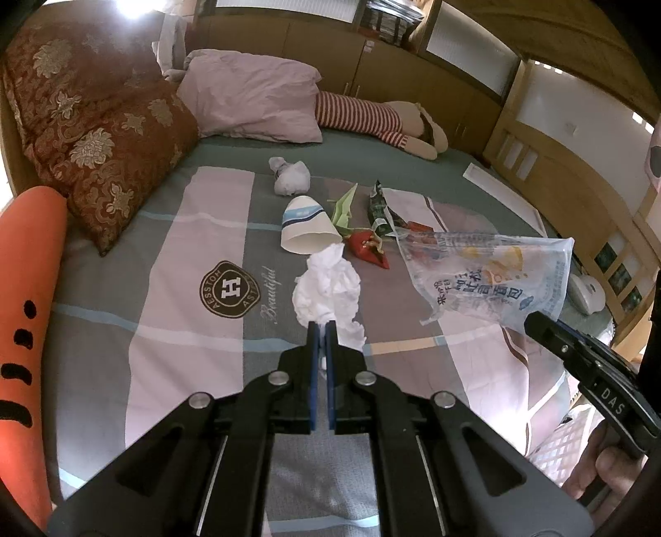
Guess how far the bed @ (174, 313) is from the lens.

256 millimetres.

In terms of depth, which comes first from the camera: the tipped paper cup @ (305, 230) or pixel (407, 474)?

Pixel (407, 474).

Next, the distance between the balled tissue @ (292, 177) and the crumpled white tissue @ (329, 289).

356 millimetres.

Tell me the distance between pixel (186, 86) and the tipped paper cup @ (305, 230).

632 millimetres.

Find the depth of the crumpled white tissue @ (329, 289).

130 millimetres.

The balled tissue @ (292, 177) closer than 300 millimetres to the lens?

No.

Looking at this photo, what's the depth of pixel (186, 86)?

526 millimetres.

Determine the distance from the bed @ (174, 313) to pixel (409, 193).

592 millimetres.

